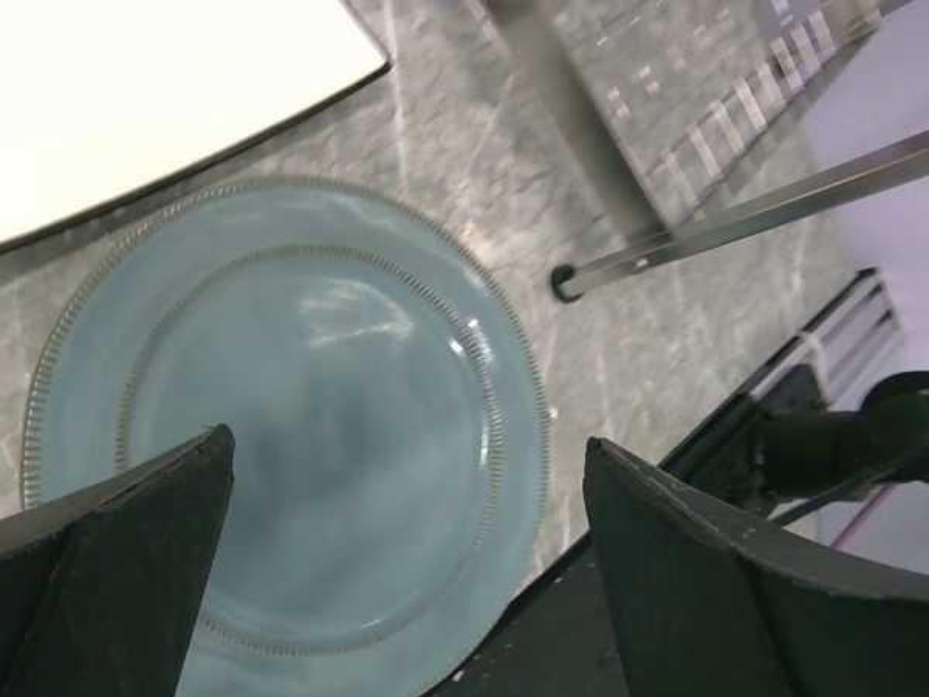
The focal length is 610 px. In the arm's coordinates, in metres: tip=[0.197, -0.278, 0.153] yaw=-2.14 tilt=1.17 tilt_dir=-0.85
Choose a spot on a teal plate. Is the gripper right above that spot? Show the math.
Teal plate: pixel (304, 313)
Going straight down, the gripper lands at: (261, 466)
Gap right in the image ≈ 0.011 m
Gap up in the image ≈ 0.066 m
Image right, in the arm's axes = (cos(yaw), sin(yaw)) = (cos(-2.14), sin(-2.14)) = (-0.539, -0.842)
Image up, in the arm's axes = (-sin(yaw), cos(yaw)) = (0.842, -0.539)
Move = gap right * image right + gap up * image up = 0.011 * (-0.539, -0.842) + 0.066 * (0.842, -0.539) = (0.050, -0.045) m
New position = tip + move = (0.197, -0.278) + (0.050, -0.045) = (0.247, -0.323) m
Distance to move = sqrt(0.050^2 + (-0.045)^2) = 0.067 m
Lined up (within 0.02 m)? 0.067 >= 0.02, so no
